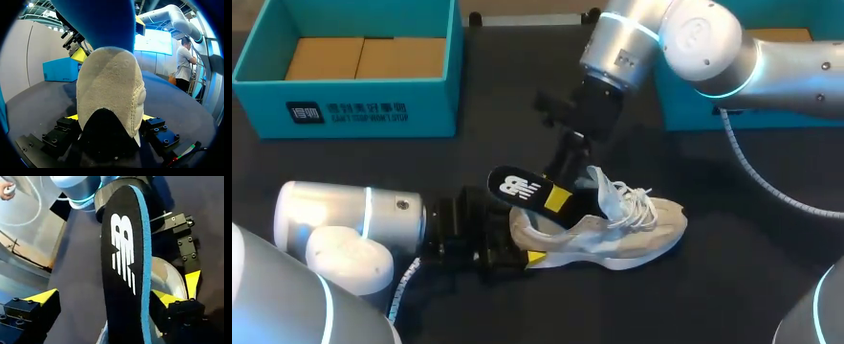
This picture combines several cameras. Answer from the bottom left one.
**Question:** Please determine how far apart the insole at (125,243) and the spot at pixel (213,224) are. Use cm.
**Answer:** It comes to 18.4 centimetres.

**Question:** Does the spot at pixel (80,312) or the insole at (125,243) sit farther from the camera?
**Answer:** The spot at pixel (80,312) is the farther one.

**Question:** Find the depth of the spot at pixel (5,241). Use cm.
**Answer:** Estimated at 89.0 centimetres.

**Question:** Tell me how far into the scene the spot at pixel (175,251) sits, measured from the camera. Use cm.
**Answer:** Somewhere near 21.8 centimetres.

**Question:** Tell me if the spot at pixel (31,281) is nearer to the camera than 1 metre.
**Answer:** Yes.

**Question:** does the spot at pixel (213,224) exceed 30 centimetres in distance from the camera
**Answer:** No.

